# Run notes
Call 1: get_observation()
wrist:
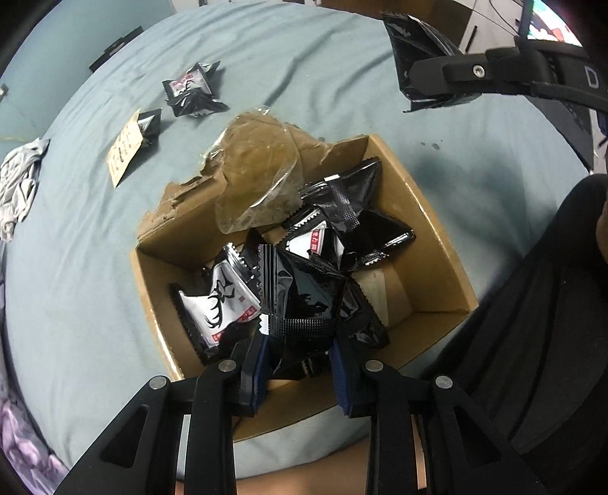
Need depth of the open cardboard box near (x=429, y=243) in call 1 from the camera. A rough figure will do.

13 cm

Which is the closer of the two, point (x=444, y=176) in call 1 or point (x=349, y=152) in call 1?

point (x=349, y=152) in call 1

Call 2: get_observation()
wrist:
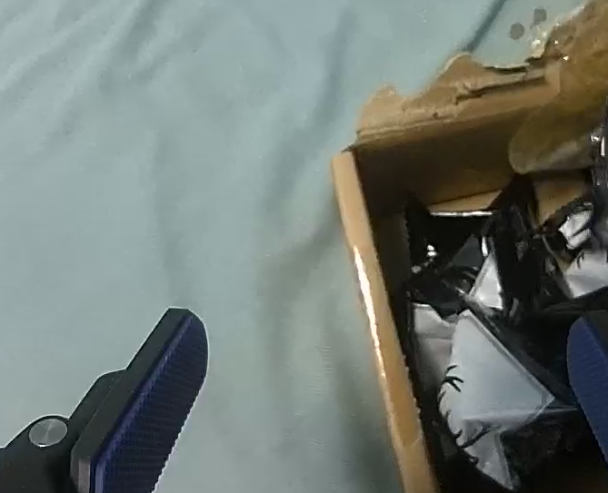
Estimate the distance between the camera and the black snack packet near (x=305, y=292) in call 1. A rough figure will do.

10 cm

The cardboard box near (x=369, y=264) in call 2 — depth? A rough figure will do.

16 cm

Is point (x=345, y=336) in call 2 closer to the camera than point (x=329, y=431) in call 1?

no

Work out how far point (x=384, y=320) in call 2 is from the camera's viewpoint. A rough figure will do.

16 cm

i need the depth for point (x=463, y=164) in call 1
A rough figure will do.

20 cm

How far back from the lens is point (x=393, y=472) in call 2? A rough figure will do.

22 cm

